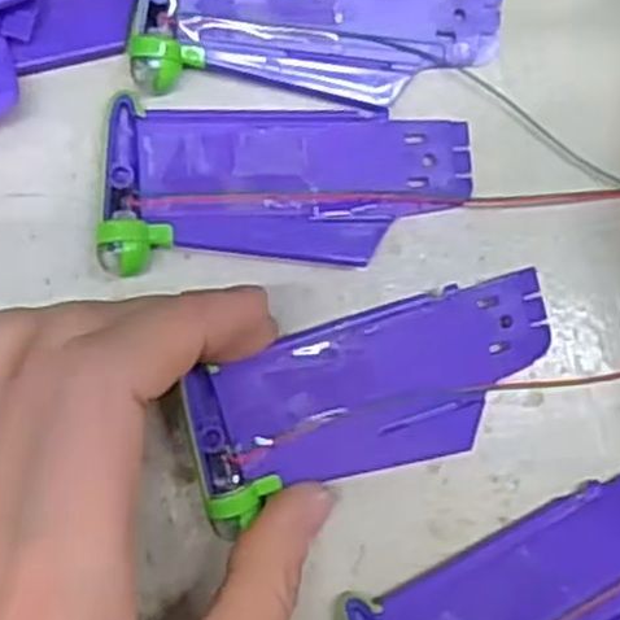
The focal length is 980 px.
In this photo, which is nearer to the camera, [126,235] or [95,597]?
[95,597]

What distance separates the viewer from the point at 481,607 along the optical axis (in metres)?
0.23

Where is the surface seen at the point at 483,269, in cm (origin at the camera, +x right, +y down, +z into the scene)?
(4.3, -1.0, 24.7)

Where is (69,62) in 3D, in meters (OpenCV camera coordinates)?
(-0.058, -0.060, 0.232)

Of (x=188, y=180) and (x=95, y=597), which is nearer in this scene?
(x=95, y=597)

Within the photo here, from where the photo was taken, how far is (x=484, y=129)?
0.25m

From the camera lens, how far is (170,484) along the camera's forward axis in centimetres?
23.2

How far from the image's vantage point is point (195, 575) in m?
0.23

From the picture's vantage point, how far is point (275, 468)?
9.01 inches

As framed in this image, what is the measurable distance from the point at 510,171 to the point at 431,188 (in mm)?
22

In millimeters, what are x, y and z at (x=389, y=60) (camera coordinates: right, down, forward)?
(20, -63, 244)

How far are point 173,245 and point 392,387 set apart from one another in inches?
2.44

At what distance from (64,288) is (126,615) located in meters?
0.09

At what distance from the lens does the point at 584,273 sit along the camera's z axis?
0.25 m

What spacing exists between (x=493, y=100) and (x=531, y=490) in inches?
3.85

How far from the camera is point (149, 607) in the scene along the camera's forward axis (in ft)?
0.75

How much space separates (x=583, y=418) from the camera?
0.802ft

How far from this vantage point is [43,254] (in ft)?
0.77

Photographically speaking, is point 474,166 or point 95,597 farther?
point 474,166

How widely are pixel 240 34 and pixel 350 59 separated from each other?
28mm

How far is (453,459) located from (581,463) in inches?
1.23
